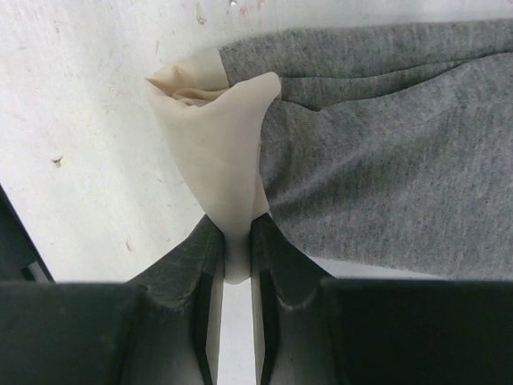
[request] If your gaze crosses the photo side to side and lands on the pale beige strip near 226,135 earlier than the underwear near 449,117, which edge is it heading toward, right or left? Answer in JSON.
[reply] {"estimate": "right"}
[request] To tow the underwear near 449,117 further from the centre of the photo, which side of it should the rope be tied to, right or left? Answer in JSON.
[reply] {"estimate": "right"}
